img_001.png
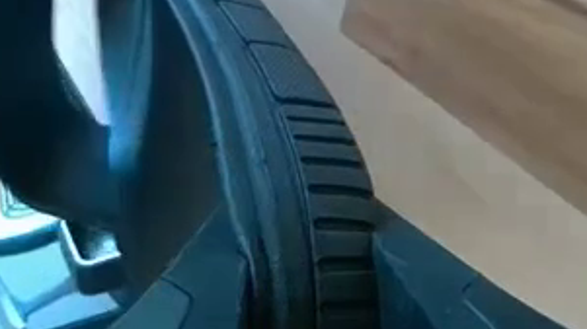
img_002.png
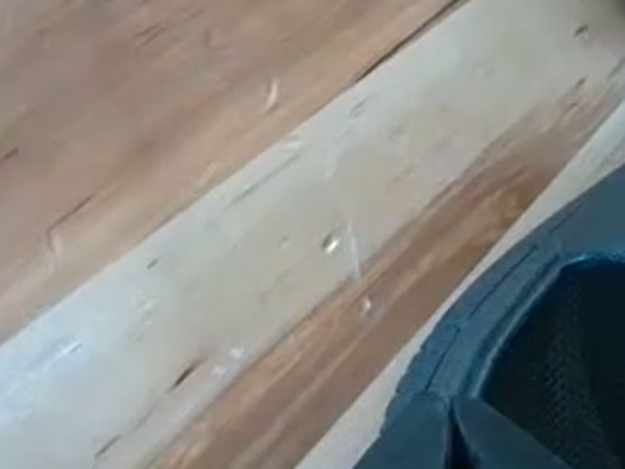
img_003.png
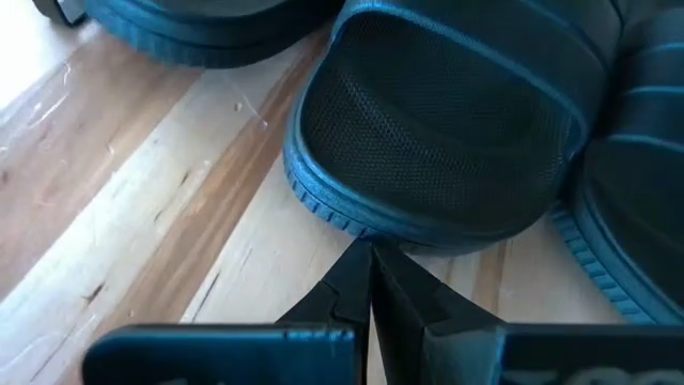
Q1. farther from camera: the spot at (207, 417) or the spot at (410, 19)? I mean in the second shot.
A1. The spot at (410, 19)

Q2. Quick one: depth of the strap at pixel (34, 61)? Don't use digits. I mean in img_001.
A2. Two hundred twenty-three millimetres

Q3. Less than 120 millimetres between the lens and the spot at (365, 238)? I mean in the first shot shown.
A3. Yes

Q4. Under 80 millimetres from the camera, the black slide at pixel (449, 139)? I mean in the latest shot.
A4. No

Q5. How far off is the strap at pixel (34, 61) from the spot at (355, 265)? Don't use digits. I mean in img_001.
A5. One hundred seventy-eight millimetres

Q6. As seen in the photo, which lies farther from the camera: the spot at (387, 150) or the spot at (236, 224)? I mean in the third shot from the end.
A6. The spot at (387, 150)

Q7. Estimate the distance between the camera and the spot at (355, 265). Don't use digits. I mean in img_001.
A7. Eighty-seven millimetres

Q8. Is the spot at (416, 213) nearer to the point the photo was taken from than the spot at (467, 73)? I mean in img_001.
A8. No

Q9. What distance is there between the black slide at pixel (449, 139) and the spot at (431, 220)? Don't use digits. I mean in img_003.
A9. Twenty-nine millimetres

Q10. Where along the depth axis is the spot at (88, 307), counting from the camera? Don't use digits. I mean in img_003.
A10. Ninety-seven millimetres

